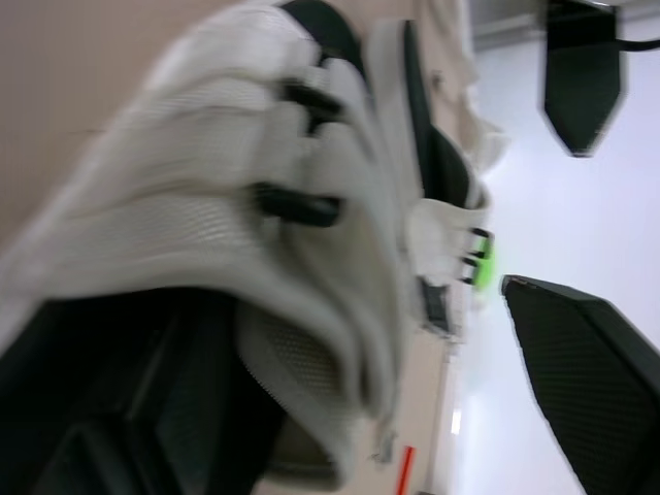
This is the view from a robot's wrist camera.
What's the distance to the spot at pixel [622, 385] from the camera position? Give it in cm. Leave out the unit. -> 6.1
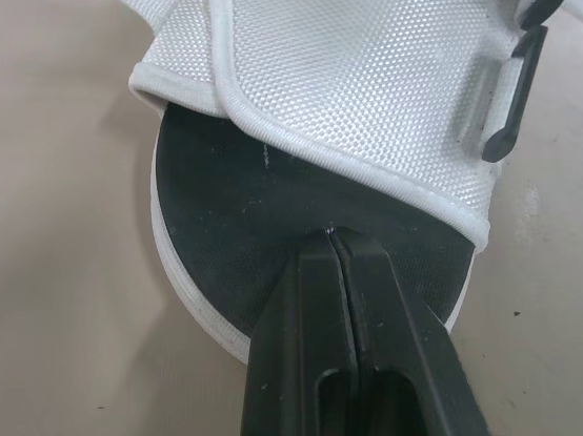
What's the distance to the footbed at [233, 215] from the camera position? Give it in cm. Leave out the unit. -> 10.0
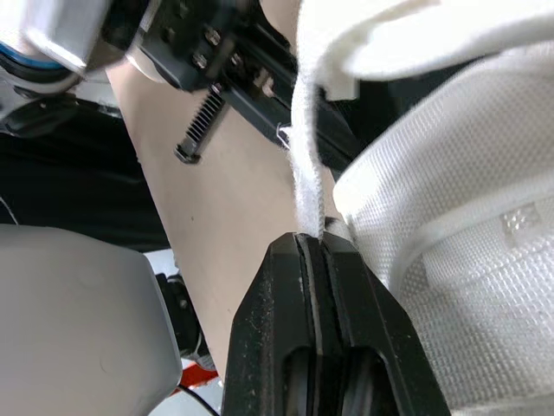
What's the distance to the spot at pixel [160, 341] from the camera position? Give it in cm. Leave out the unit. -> 27.4
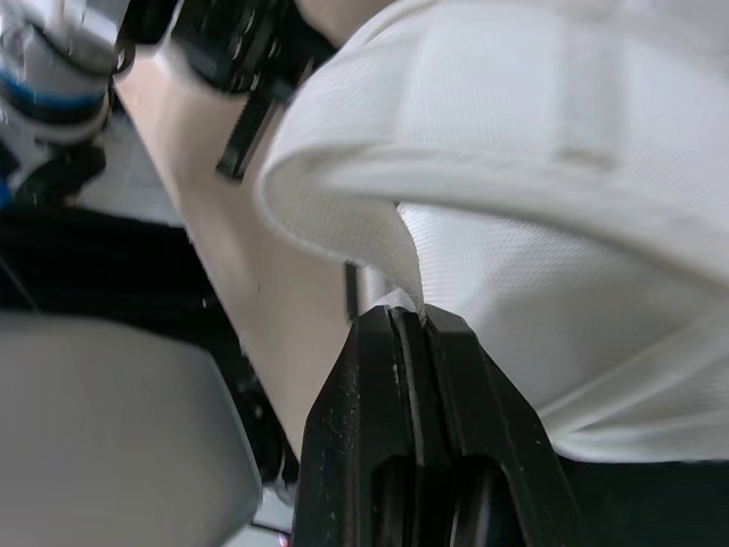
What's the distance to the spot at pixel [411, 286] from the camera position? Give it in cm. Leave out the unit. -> 7.6
